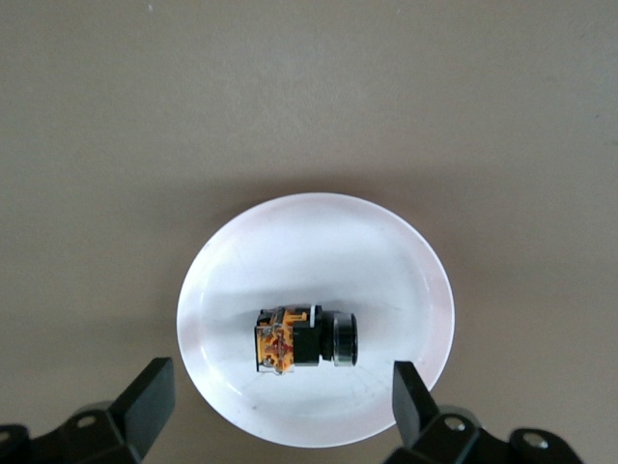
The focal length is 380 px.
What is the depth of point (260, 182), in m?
0.245
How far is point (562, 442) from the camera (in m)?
0.096
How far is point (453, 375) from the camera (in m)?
0.281
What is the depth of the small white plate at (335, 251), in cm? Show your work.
Actual size ≈ 18.3 cm
Edges: (177, 320), (453, 320)
Size in the image = 453 - 177 = 276 px
Depth = focal length × actual size / size in the image = 380 × 18.3 / 276 = 25.2 cm
